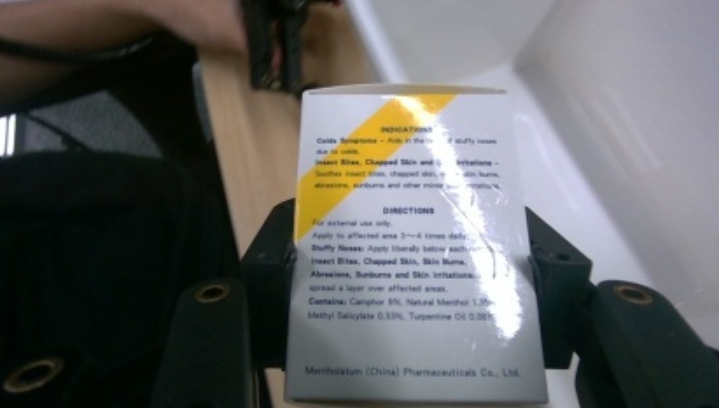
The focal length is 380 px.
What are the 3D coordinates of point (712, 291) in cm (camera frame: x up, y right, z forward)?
(-5.7, 22.9, 24.3)

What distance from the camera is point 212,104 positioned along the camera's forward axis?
1.056 ft

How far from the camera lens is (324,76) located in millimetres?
329

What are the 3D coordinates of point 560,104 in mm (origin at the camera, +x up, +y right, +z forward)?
(79, 160, 300)

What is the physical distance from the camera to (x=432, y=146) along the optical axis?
85 millimetres

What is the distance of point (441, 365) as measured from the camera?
0.234 feet

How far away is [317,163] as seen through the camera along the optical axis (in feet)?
0.278

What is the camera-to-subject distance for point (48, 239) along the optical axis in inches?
12.16

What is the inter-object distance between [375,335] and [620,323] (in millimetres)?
42

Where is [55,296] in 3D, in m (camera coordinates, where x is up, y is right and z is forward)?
(-0.071, -0.231, 0.290)

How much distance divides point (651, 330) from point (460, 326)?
0.030 meters

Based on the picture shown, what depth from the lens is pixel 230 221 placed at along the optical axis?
32.3 cm

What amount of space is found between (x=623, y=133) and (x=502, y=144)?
0.243 meters

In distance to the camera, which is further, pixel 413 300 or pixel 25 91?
pixel 25 91

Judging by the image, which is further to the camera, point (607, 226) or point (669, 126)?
point (607, 226)

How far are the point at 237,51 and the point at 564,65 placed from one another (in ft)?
0.901

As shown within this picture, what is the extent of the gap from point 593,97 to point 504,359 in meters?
0.277

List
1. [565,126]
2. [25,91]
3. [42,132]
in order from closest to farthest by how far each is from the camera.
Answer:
1. [565,126]
2. [25,91]
3. [42,132]

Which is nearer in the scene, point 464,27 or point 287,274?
point 287,274

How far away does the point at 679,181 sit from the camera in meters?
0.246

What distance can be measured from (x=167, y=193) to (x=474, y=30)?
27.9cm

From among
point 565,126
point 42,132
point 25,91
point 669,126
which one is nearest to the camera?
point 669,126

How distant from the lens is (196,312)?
6.4 centimetres
